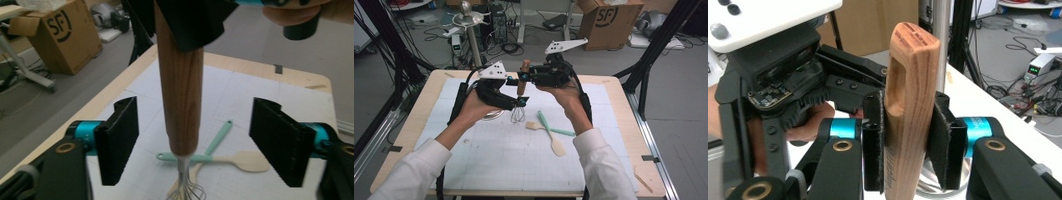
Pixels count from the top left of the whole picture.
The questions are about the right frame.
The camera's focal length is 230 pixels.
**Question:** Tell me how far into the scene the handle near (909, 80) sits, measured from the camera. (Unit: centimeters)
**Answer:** approximately 7.6 centimeters

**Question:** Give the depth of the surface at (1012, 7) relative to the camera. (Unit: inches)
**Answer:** approximately 100.0 inches

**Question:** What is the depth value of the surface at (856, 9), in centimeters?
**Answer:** approximately 185.3 centimeters

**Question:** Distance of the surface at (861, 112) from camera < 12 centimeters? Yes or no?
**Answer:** no

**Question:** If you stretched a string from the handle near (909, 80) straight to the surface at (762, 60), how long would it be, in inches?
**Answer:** approximately 3.4 inches

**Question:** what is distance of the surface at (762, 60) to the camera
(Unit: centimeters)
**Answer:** approximately 11.8 centimeters

